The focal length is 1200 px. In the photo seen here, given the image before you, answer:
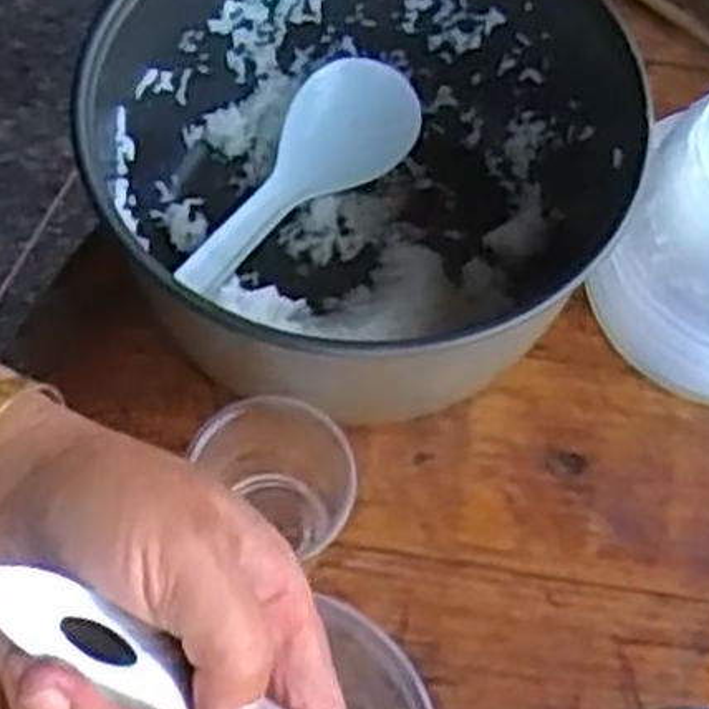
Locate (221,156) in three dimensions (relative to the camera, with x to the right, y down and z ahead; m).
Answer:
(-0.068, -0.102, 0.610)

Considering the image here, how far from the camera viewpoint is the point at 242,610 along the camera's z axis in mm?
301

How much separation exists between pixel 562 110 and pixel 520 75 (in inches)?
1.26

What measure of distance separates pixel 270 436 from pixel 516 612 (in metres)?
0.133

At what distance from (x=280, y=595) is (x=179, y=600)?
0.041 m

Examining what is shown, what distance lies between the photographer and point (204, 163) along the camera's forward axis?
60.9 cm

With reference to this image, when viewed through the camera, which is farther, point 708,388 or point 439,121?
point 439,121

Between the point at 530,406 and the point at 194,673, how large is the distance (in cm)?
29.7

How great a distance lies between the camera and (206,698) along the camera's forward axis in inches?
12.16

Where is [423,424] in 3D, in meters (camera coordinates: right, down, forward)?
(0.032, 0.032, 0.561)

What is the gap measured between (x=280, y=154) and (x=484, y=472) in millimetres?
186

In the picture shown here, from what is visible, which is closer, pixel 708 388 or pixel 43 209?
pixel 708 388

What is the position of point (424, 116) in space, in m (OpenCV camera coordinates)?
(0.037, -0.124, 0.620)

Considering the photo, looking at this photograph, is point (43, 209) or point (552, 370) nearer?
point (552, 370)

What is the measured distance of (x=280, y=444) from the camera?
1.838ft

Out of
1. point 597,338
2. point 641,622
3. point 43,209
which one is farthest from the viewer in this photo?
point 43,209

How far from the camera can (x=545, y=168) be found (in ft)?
1.955

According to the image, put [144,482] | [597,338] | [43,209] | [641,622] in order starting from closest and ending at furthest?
[144,482] < [641,622] < [597,338] < [43,209]

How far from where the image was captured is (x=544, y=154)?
595 mm

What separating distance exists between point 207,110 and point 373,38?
0.094 meters

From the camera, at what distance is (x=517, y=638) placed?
0.531 meters

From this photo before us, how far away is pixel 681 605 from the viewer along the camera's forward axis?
0.540m

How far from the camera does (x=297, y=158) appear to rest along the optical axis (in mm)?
600
